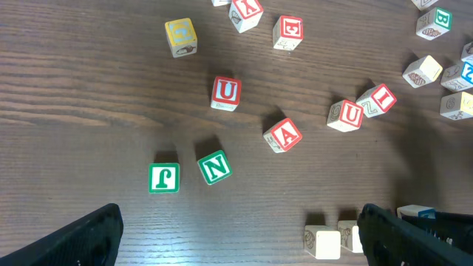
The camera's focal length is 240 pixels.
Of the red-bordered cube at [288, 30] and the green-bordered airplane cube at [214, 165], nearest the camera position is the green-bordered airplane cube.
